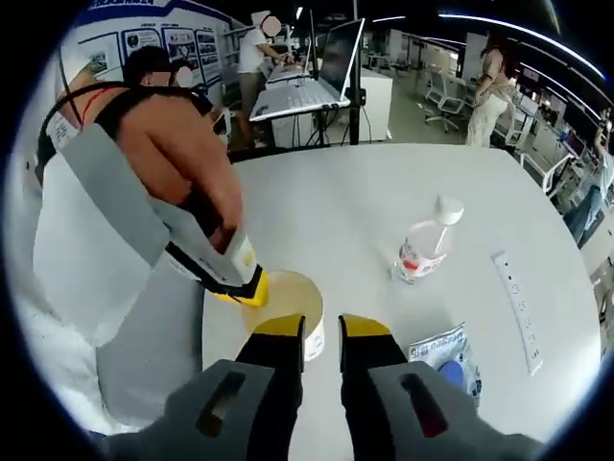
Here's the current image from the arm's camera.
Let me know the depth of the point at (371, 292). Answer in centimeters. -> 29.8cm.
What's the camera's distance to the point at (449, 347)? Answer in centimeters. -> 21.1cm.
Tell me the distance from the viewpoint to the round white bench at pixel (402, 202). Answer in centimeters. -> 42.1cm.
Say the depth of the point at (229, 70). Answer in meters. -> 2.908m.
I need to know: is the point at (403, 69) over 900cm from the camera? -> No.
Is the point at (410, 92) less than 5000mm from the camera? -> Yes.
